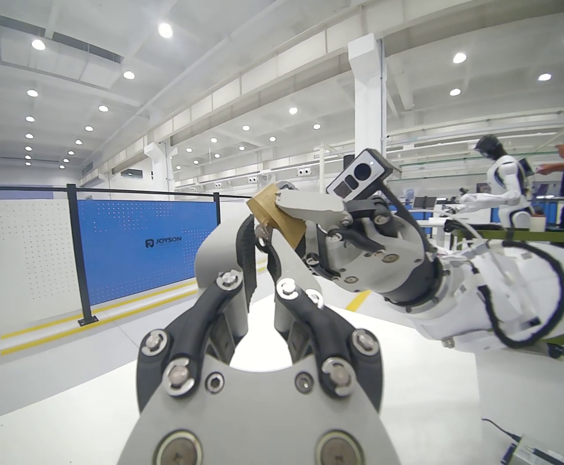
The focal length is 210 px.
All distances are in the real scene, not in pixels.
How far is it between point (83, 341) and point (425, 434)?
1.99m

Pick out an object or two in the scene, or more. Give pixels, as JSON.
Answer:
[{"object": "small silver key", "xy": [263, 230]}, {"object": "padlock", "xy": [272, 211]}]

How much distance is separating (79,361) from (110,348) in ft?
0.60

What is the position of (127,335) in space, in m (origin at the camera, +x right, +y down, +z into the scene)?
(-1.056, 0.762, 1.544)

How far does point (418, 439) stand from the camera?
27.7cm

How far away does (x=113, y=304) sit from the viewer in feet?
6.21

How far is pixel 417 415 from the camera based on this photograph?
31.7 centimetres

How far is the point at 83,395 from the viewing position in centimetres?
35.1

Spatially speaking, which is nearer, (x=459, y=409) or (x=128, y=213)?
(x=459, y=409)

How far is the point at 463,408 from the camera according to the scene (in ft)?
1.04

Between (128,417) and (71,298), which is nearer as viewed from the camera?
(128,417)

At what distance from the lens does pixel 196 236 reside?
251.8 centimetres

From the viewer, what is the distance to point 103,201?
177.6cm

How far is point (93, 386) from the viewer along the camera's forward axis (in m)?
0.37

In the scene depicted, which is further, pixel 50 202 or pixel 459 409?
pixel 50 202

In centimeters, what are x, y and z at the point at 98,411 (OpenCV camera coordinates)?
(-28.5, 29.9, 32.4)

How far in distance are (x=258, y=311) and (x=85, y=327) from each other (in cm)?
175.5

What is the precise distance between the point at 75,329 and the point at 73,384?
654 mm
